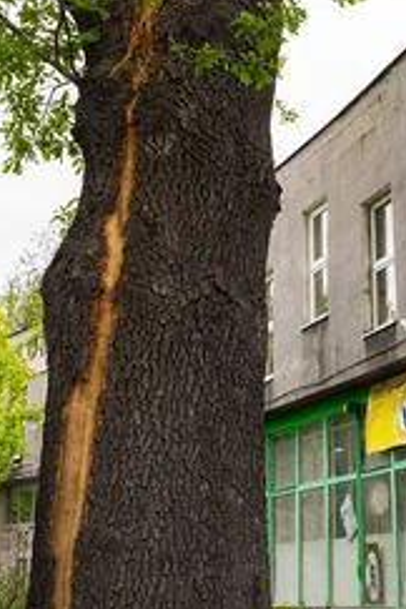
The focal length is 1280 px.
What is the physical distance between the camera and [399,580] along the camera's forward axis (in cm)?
1799

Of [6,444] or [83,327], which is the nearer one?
[83,327]

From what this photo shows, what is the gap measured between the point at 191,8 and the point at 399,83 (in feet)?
38.8

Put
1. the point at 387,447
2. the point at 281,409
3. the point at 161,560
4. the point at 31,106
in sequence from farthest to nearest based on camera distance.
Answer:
1. the point at 281,409
2. the point at 387,447
3. the point at 31,106
4. the point at 161,560

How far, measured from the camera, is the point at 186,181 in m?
6.32

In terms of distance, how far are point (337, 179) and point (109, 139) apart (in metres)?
14.0

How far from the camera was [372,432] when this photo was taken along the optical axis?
19010 mm

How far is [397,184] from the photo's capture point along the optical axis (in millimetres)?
17855

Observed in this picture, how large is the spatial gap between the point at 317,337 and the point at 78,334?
48.8 ft

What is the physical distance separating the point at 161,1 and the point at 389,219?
12.4 meters

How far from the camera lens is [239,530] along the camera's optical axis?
6.04 meters

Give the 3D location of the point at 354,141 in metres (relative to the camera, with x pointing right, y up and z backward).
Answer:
(2.34, 2.50, -19.57)

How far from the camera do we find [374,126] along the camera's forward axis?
18.7m

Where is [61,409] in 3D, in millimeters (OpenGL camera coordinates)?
(-674, -493, -6200)

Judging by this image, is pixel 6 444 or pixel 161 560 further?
pixel 6 444

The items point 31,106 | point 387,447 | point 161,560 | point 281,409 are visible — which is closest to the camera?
point 161,560

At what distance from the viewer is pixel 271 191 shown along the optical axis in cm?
663

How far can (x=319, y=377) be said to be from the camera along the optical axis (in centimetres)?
2055

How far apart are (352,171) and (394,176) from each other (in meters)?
1.69

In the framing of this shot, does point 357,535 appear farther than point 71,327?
Yes

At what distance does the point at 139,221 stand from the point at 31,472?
32998 mm

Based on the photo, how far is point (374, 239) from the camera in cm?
1916

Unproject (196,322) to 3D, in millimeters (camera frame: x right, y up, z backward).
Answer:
(-30, -79, -6157)
